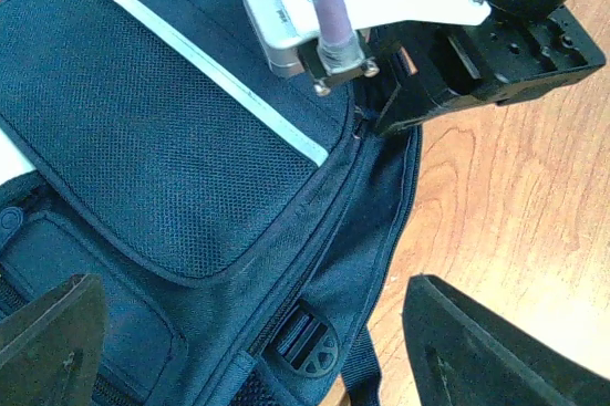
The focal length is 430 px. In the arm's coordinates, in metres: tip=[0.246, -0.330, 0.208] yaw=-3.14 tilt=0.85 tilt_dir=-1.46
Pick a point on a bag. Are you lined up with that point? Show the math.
Bag: pixel (235, 204)
Where the gripper would land if it went straight down: (288, 318)
Gap right in the picture ≈ -0.023 m
Gap up in the picture ≈ 0.053 m
Picture right, in the arm's axes = (cos(yaw), sin(yaw)) = (cos(-3.14), sin(-3.14)) = (-1.000, -0.002)
Picture up, in the arm's axes = (-sin(yaw), cos(yaw)) = (0.002, -1.000)
Move = gap right × picture right + gap up × picture up = -0.023 × (-1.000, -0.002) + 0.053 × (0.002, -1.000) = (0.023, -0.053) m
Target = tip + move = (0.246, -0.330) + (0.023, -0.053) = (0.269, -0.383) m
Length of the move = √(0.023² + (-0.053)²) = 0.058 m
Lined up (within 0.02 m)? 0.058 ≥ 0.02, so no
